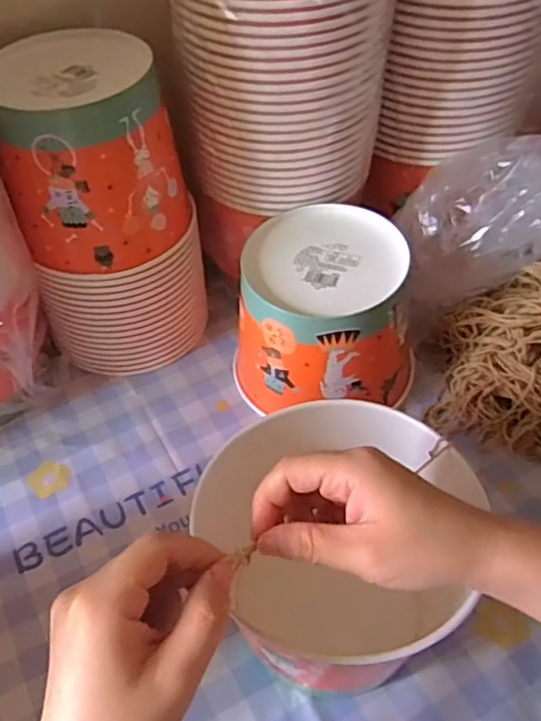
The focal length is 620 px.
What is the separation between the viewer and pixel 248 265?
0.503 m

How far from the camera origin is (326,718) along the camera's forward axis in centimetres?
40.4

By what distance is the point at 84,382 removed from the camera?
598 mm

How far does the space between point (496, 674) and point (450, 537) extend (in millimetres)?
210

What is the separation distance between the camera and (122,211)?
47.6 centimetres

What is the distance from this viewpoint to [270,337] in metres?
0.492

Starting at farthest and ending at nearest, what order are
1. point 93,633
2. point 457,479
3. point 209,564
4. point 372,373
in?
point 372,373 > point 457,479 > point 209,564 > point 93,633

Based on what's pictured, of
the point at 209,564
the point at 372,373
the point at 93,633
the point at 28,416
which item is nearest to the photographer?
the point at 93,633

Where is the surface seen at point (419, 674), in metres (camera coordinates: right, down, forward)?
(0.101, 0.215, 0.423)

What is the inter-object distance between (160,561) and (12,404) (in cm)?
34.3

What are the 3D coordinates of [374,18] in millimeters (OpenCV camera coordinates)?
(72, -241, 449)

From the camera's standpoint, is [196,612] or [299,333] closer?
[196,612]

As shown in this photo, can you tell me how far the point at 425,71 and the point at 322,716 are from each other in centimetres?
50.6

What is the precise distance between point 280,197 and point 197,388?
192 millimetres

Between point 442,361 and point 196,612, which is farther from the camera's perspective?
point 442,361

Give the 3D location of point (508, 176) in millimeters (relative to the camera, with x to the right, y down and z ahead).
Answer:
(186, -144, 504)

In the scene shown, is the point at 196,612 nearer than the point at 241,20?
Yes

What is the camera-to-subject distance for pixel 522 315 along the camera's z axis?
543 millimetres

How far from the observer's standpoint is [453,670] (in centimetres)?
42.4

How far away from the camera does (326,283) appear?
49.2cm

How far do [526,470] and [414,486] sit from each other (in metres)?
0.285

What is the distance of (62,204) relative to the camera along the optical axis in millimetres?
460

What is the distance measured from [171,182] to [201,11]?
0.125m
